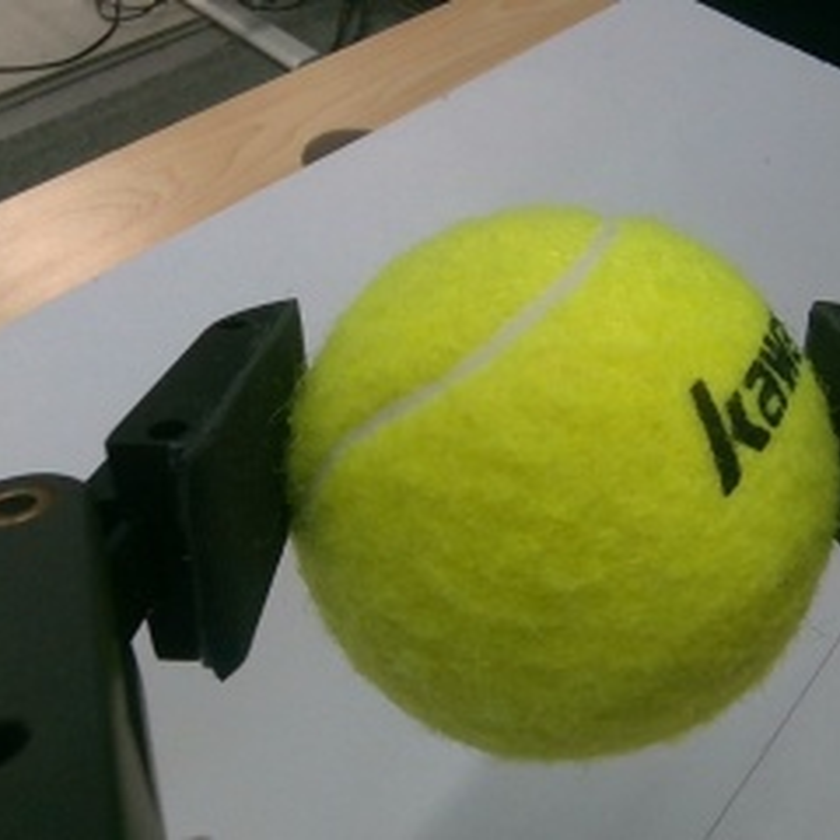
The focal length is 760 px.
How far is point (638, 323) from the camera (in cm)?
8.2
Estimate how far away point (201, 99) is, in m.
1.586
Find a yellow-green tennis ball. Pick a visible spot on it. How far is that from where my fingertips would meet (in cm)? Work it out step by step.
Where the fingertips would meet: pixel (537, 387), depth ≈ 10.8 cm
Yellow-green tennis ball: pixel (561, 463), depth ≈ 7.7 cm
Ahead = object depth - fingertip depth = 7.7 - 10.8 = -3.1 cm
Right of the fingertips ≈ 0.1 cm
Down from the fingertips ≈ 0.9 cm
Total distance = √(ahead² + right² + down²) = √((-3.1)² + 0.1² + 0.9²) = 3.2 cm
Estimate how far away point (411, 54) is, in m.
0.473
